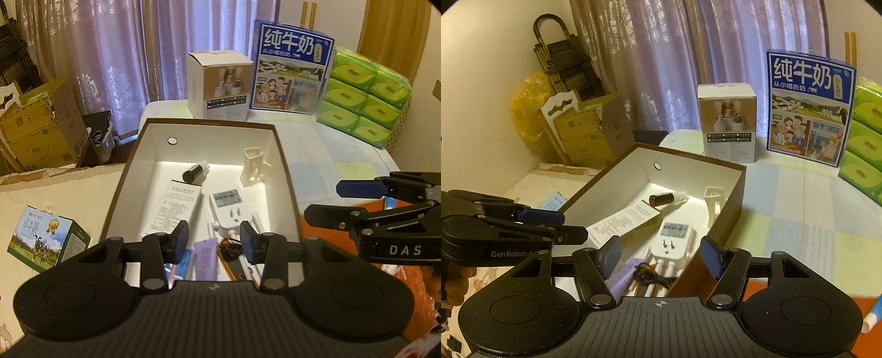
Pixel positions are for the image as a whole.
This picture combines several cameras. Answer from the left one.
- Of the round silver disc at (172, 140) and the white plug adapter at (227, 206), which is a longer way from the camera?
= round silver disc
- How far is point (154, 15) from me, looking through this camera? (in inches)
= 36.7
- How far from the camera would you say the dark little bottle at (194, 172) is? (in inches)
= 14.9
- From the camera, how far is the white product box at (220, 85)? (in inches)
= 17.8
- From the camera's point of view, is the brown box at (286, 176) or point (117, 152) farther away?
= point (117, 152)
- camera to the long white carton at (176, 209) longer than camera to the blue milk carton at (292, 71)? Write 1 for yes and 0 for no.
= 0
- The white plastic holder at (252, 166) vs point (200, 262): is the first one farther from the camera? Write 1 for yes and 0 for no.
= 1
